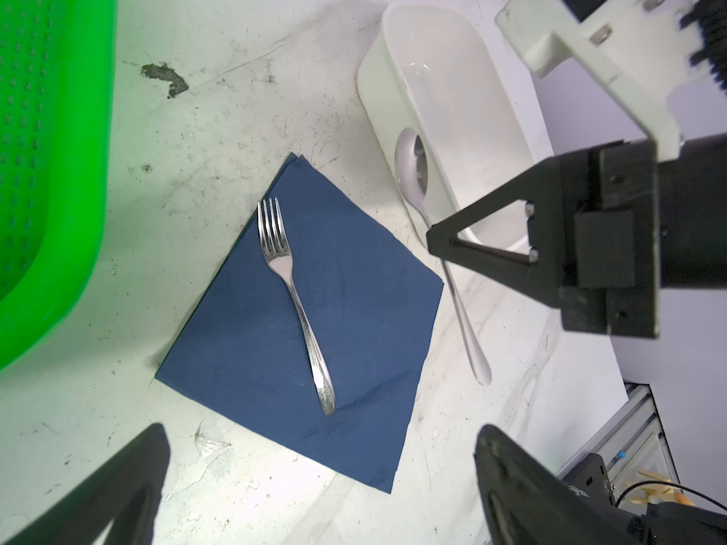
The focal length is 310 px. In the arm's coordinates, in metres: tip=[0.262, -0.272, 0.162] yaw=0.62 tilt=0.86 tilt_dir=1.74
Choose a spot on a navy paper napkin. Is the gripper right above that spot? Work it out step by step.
Navy paper napkin: at (238, 360)
Where the gripper would land: (231, 400)
Gap right in the picture ≈ 0.002 m
Gap up in the picture ≈ 0.025 m
Picture right, in the arm's axes = (cos(yaw), sin(yaw)) = (cos(0.62), sin(0.62)) = (0.814, 0.581)
Picture up, in the arm's axes = (-sin(yaw), cos(yaw)) = (-0.581, 0.814)
Move = gap right · picture right + gap up · picture up = 0.002 · (0.814, 0.581) + 0.025 · (-0.581, 0.814) = (-0.013, 0.022) m
New position = tip + move = (0.262, -0.272) + (-0.013, 0.022) = (0.249, -0.250) m
Length of the move = √((-0.013)² + 0.022²) = 0.026 m
Lined up (within 0.02 m)? 0.026 ≥ 0.02, so no
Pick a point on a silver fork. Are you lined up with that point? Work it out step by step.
Silver fork: at (271, 230)
Where the gripper would land: (231, 400)
Gap right in the picture ≈ 0.021 m
Gap up in the picture ≈ 0.120 m
Picture right, in the arm's axes = (cos(yaw), sin(yaw)) = (cos(0.62), sin(0.62)) = (0.814, 0.581)
Picture up, in the arm's axes = (-sin(yaw), cos(yaw)) = (-0.581, 0.814)
Move = gap right · picture right + gap up · picture up = 0.021 · (0.814, 0.581) + 0.120 · (-0.581, 0.814) = (-0.053, 0.110) m
New position = tip + move = (0.262, -0.272) + (-0.053, 0.110) = (0.209, -0.162) m
Length of the move = √((-0.053)² + 0.110²) = 0.122 m
Lined up (within 0.02 m)? 0.122 ≥ 0.02, so no
